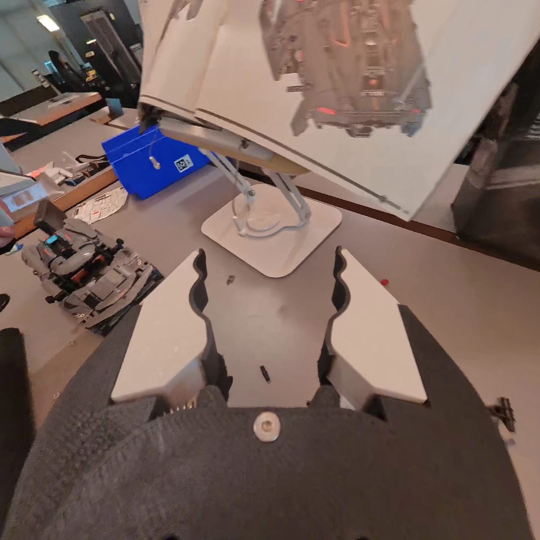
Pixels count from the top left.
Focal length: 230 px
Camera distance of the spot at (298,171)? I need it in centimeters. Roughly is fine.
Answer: About 19 centimeters from the camera.
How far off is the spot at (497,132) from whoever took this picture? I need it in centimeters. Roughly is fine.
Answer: Looks like 22 centimeters.
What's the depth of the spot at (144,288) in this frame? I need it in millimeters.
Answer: 353 millimeters from the camera.
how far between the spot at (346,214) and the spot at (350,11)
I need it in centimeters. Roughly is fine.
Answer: Around 25 centimeters.
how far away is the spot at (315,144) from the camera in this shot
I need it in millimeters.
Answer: That's 162 millimeters.
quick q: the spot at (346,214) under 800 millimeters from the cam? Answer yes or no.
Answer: Yes.
